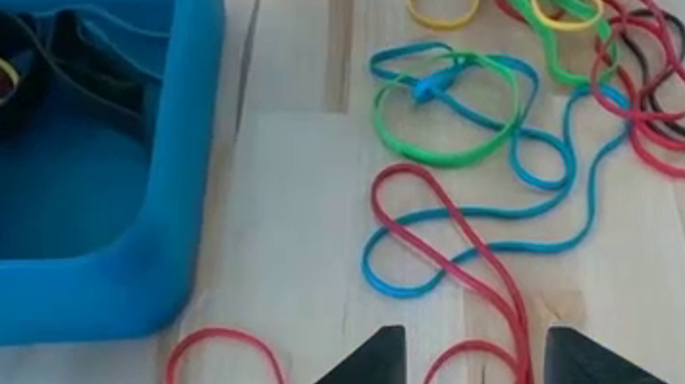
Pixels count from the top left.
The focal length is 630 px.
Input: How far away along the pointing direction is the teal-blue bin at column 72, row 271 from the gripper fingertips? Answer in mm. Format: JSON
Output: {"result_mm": 39}
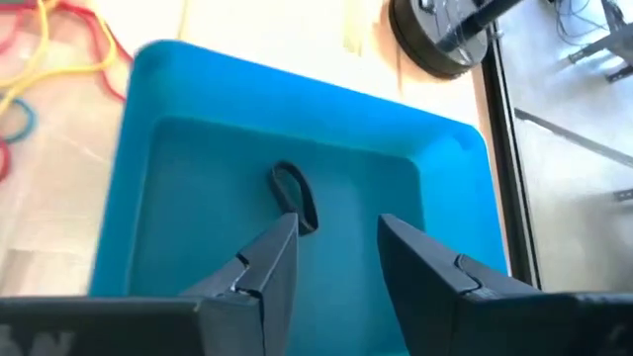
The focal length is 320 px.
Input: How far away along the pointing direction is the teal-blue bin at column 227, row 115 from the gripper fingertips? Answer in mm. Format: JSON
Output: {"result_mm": 133}
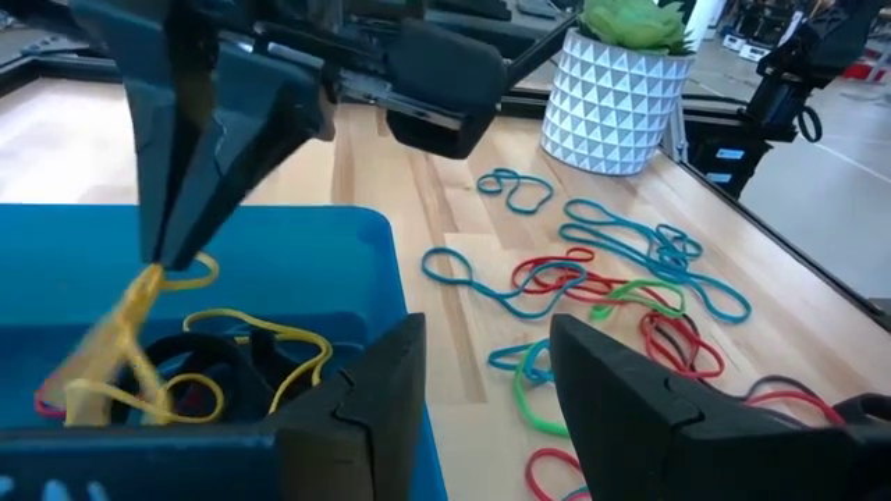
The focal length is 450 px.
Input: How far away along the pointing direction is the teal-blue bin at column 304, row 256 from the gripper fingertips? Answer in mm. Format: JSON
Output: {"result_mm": 131}
